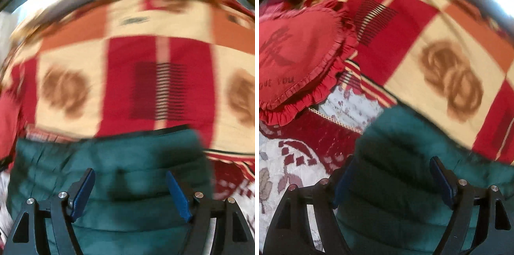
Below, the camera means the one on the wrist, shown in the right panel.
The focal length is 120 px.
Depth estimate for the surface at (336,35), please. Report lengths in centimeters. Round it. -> 23 cm
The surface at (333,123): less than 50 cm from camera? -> yes
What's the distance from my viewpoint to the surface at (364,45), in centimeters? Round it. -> 23 cm
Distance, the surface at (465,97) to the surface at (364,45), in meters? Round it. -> 0.27 m
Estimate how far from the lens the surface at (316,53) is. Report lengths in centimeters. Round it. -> 21 cm
